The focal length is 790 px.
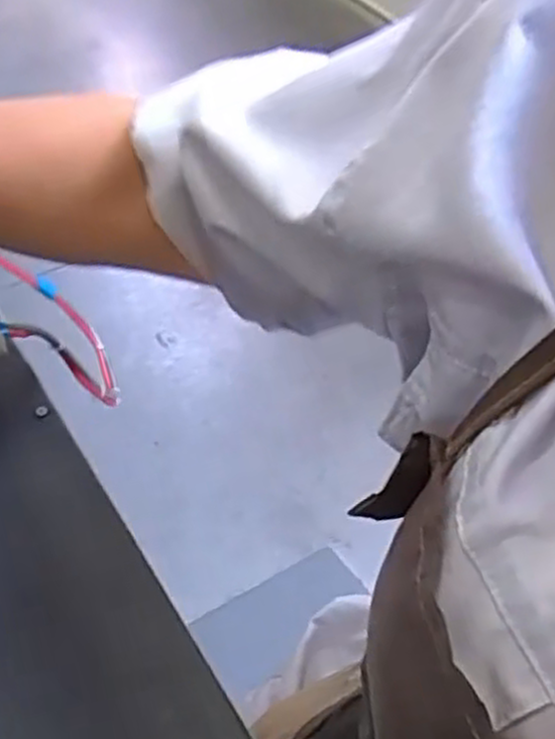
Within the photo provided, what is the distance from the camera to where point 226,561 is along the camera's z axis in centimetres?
125.4

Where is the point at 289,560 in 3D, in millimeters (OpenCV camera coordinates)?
(15, 309, 1253)

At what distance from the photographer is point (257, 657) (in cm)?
112.4

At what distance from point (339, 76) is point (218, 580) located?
1.023 m

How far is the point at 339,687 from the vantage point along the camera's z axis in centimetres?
41.5

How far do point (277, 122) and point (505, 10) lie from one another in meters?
0.107

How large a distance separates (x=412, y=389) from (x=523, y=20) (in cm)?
10.7

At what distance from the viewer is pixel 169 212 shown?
36.5 cm

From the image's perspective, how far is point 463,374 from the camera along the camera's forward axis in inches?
10.01

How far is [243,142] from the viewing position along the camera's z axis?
0.318m

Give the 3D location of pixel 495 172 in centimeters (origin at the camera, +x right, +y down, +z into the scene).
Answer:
(5.1, -4.6, 21.4)

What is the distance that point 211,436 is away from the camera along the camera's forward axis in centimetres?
143.3

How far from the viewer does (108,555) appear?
40.4 cm

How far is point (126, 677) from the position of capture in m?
0.360

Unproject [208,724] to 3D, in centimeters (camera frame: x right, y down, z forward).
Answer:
(-3.2, 16.4, 34.6)
